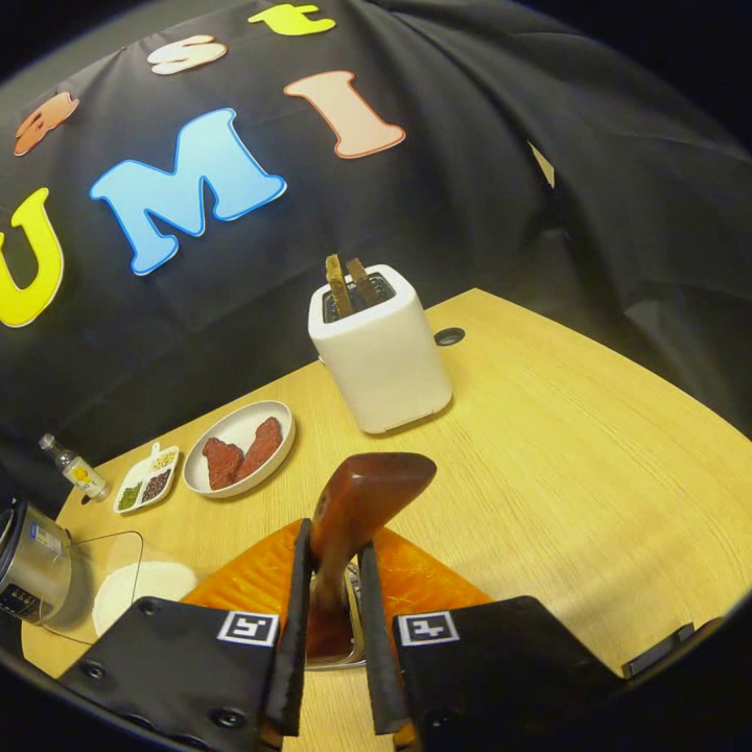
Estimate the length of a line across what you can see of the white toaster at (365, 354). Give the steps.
Actual span ≈ 11.2 cm
Opposite edges: (329, 369), (430, 329)
Span in the image = √((430 − 329)² + (369 − 329)²) = 109 px
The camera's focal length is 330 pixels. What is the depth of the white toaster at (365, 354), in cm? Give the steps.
Distance from the camera = focal length × actual span / span in the image = 330 × 11.2 / 109 = 33.9 cm
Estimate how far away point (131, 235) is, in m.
0.53
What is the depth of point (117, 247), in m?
0.54
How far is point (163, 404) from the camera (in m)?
0.72
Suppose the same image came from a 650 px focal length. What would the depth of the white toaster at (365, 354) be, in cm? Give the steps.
Distance from the camera = focal length × actual span / span in the image = 650 × 11.2 / 109 = 66.8 cm
